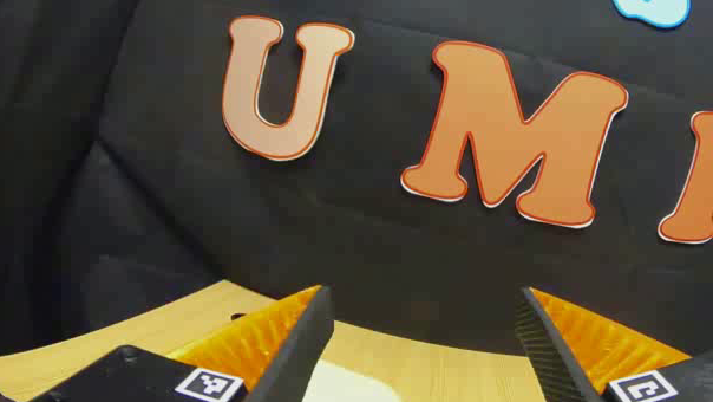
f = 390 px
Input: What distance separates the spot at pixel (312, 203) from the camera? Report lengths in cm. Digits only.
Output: 77.8
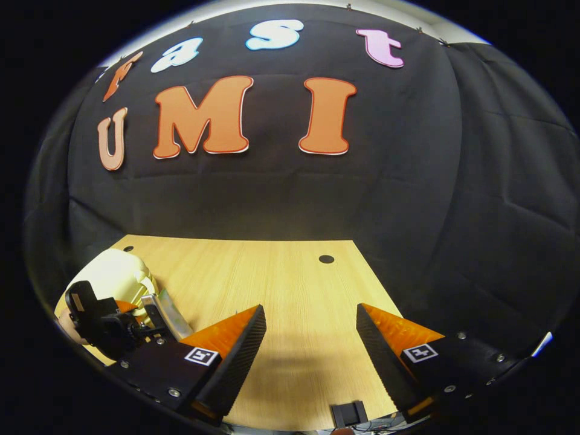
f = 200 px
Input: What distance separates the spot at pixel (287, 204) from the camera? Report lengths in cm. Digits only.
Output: 66.3
